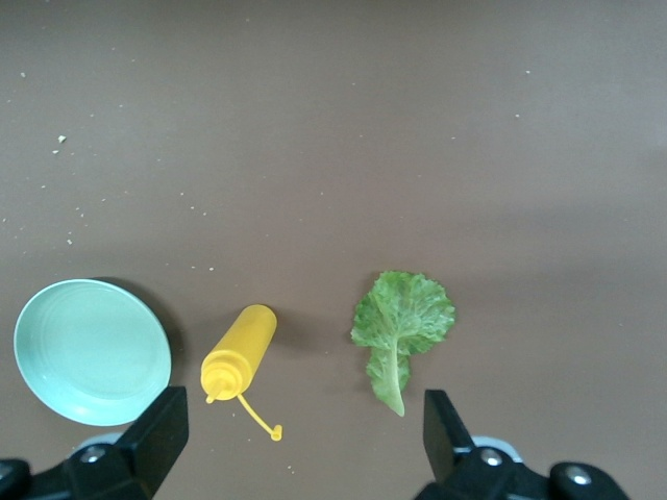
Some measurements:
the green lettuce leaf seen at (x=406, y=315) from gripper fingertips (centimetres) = 33
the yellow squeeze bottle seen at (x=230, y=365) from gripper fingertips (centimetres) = 21
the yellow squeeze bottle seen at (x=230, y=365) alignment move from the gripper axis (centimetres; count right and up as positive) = -8, -6
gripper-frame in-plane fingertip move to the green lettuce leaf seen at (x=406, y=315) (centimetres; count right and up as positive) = 10, -5
